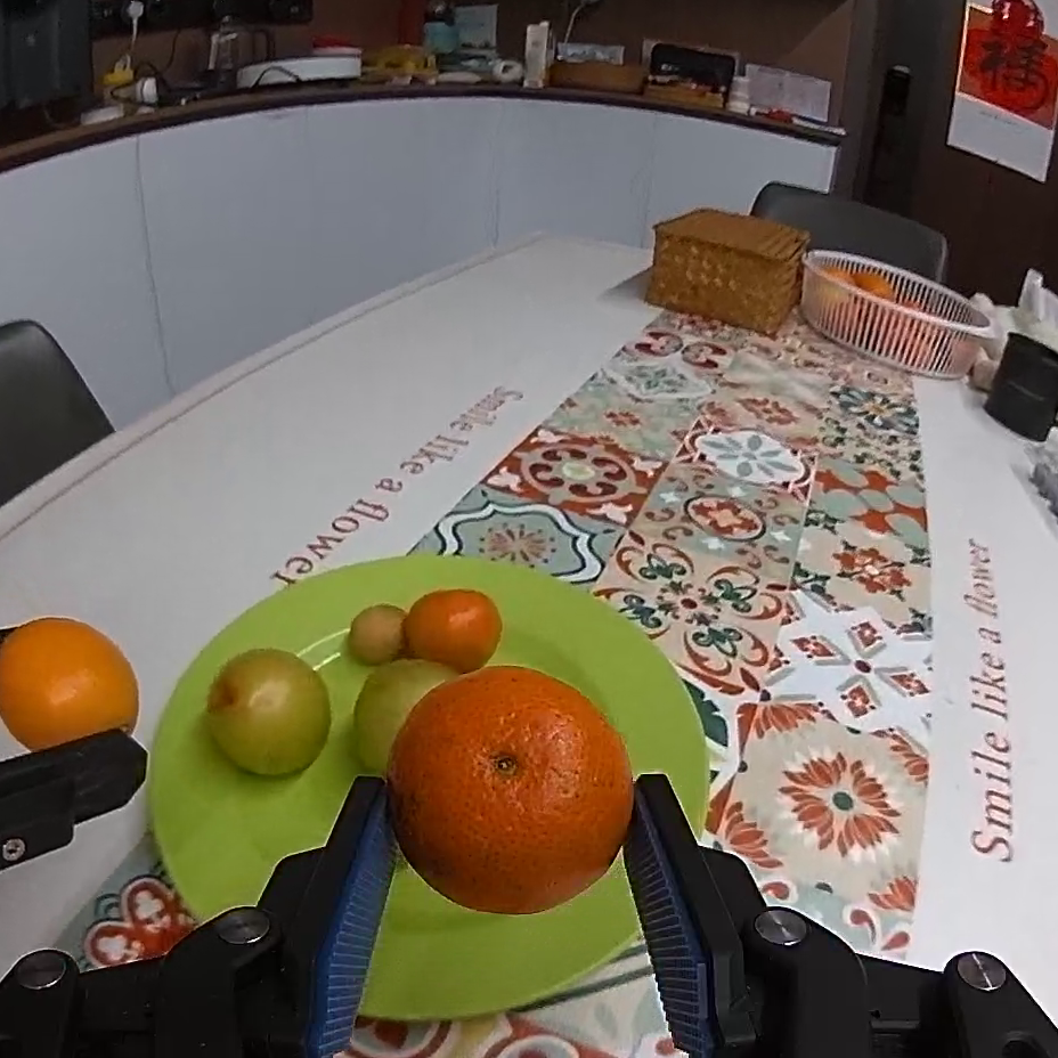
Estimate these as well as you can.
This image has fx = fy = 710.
[request] To move the green plate at pixel x=224, y=825 farther from the frame's centre, would a right or left pan of the camera help?
[reply] Right
[request] Starting above the green fruit at pixel x=268, y=702, does the gripper need to move right in the image to reach the bigger orange at pixel x=509, y=774?
[reply] Yes
[request] If this photo were mirrored left-to-right, would the bigger orange at pixel x=509, y=774 then appear to the right of the green fruit at pixel x=268, y=702?
[reply] No
[request] Would it be accurate to say the green fruit at pixel x=268, y=702 is farther from the camera than the bigger orange at pixel x=509, y=774?
[reply] Yes
[request] Suppose a lens blur is added that grows stronger with distance from the camera. Which of the bigger orange at pixel x=509, y=774 or the green fruit at pixel x=268, y=702 would be less blurred?
[reply] The bigger orange
